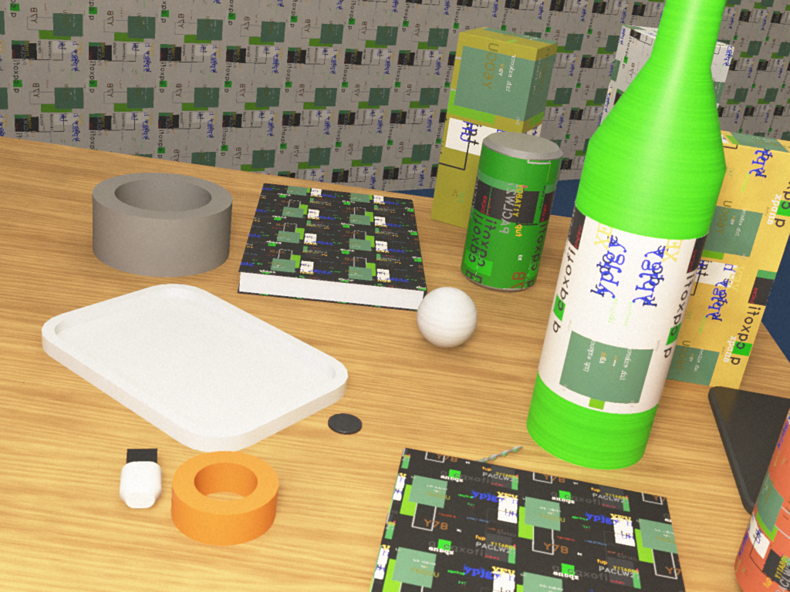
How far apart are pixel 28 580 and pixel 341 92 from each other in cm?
336.4

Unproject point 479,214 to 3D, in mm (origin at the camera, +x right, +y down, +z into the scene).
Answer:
(69, -67, 770)

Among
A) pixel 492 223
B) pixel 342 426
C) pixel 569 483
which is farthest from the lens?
pixel 492 223

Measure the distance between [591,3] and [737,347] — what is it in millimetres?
3727

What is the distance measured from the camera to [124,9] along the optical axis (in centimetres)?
311.4

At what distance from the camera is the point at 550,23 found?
158.77 inches

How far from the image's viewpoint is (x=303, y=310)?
708 millimetres

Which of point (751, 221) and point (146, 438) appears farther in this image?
point (751, 221)

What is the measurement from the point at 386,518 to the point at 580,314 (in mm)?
161

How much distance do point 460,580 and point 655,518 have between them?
0.420 feet

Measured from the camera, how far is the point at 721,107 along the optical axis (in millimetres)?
4819

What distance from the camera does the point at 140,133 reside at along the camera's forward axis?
332.2 centimetres

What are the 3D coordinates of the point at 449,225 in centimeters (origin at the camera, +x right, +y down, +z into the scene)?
(5.3, -6.9, 91.9)

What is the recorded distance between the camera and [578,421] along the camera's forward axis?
55.6 cm

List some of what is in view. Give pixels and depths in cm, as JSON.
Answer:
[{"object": "box", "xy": [487, 105], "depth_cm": 86.4}, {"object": "can", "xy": [510, 210], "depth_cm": 75.4}]

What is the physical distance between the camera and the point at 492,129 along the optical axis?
86.9 cm

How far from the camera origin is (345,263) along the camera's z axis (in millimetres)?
752

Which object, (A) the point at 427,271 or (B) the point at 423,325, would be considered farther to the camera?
(A) the point at 427,271
